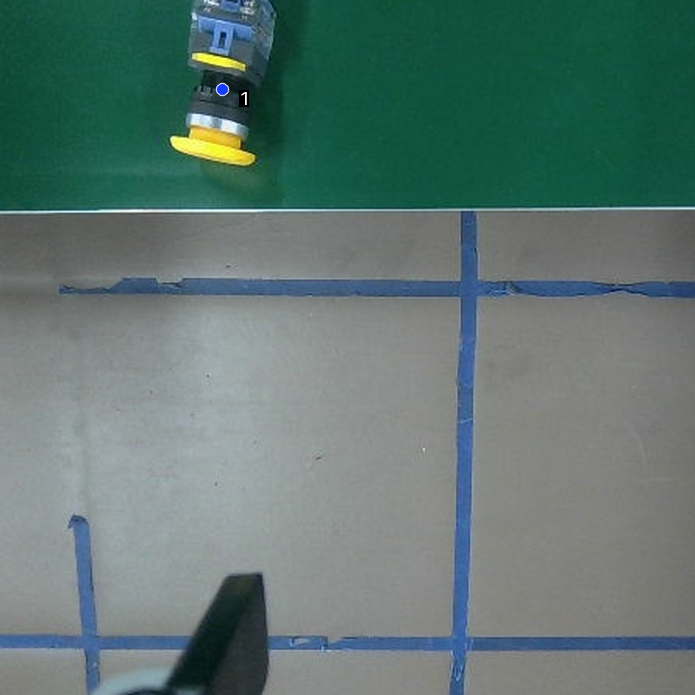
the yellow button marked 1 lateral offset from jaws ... 0.11 m to the left
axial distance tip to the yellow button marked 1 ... 0.20 m
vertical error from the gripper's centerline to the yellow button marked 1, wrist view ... 0.15 m up
